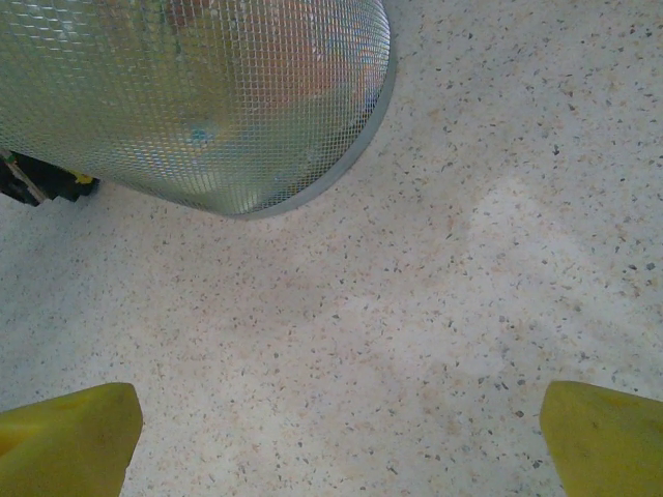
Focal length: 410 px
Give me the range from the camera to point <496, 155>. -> Approximately 23.9 centimetres.
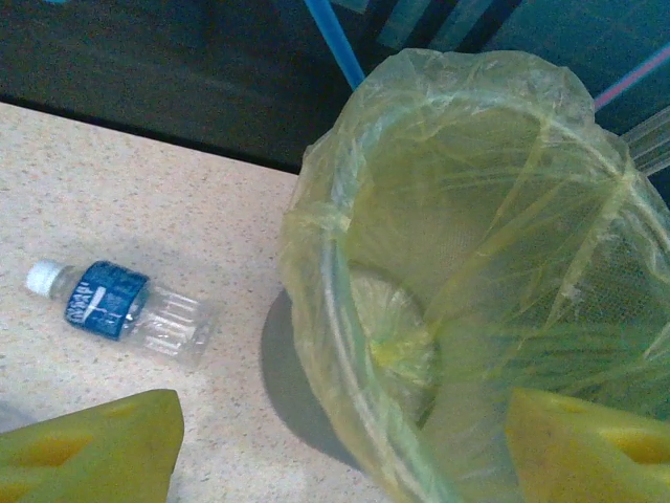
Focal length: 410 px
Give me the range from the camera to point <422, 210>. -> Approximately 37.7 centimetres.
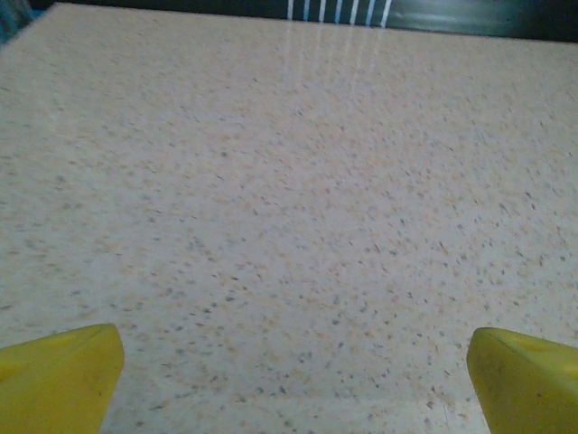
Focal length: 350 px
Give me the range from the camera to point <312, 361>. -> Approximately 15.8 centimetres.
